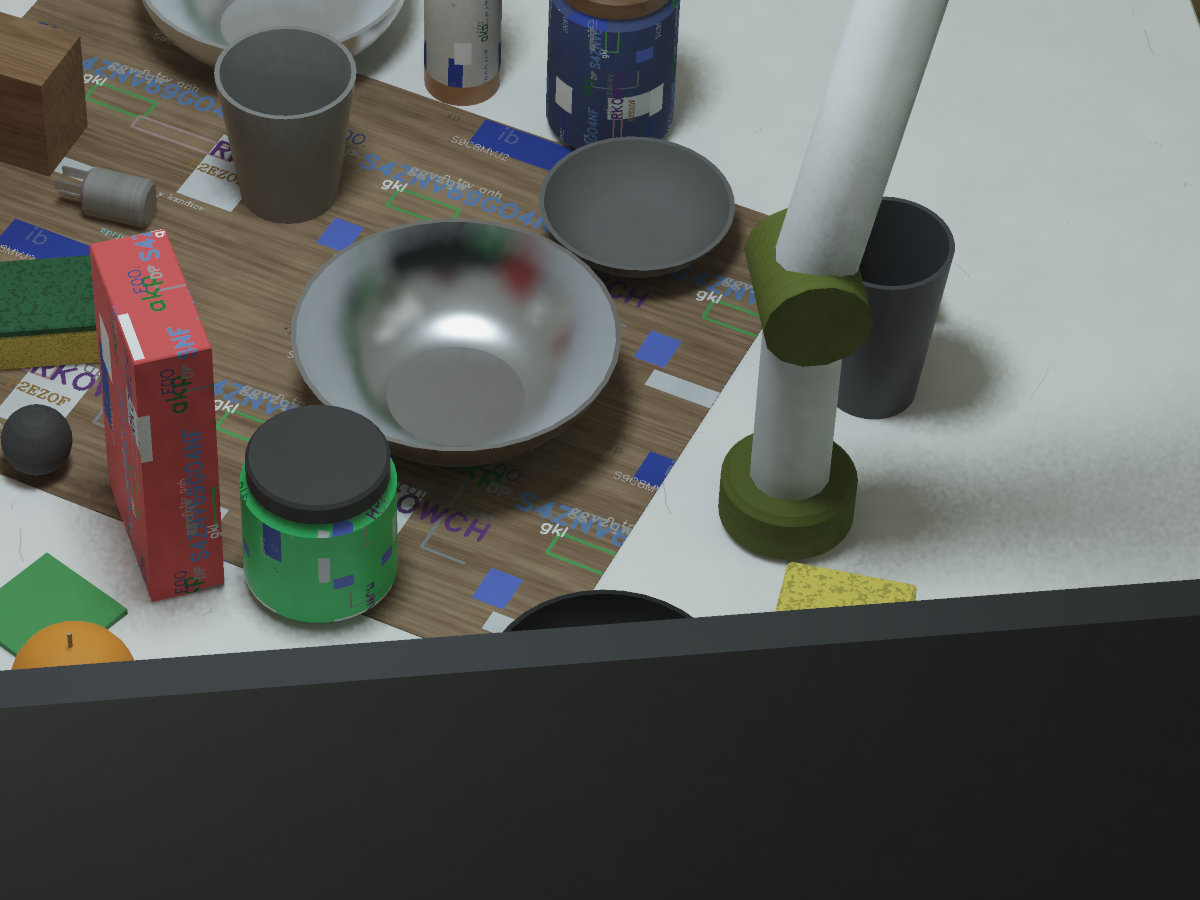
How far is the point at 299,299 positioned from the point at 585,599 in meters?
0.26

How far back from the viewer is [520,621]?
2.13 m

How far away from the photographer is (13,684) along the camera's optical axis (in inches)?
63.69

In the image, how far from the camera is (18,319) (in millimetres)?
2273

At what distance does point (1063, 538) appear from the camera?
7.309ft

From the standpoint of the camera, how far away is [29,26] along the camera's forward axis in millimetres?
2388

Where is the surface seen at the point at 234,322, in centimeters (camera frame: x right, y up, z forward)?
(-21.3, 7.4, 232.3)

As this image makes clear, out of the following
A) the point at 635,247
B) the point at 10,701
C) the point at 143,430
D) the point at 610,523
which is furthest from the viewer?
the point at 635,247

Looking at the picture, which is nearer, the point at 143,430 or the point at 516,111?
the point at 143,430

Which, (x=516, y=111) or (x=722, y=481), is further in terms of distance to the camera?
(x=516, y=111)

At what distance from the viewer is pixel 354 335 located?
90.21 inches

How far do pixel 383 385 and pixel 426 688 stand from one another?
66.7 cm

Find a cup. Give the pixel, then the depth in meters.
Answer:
(897, 308), 2.209 meters

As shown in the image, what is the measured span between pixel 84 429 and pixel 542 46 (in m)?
0.43

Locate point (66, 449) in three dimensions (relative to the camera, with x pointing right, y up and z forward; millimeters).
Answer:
(-297, 0, 2218)

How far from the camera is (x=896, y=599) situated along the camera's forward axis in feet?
7.03

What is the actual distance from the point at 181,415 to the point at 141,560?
0.13m

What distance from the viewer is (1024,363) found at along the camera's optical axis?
232.2 centimetres
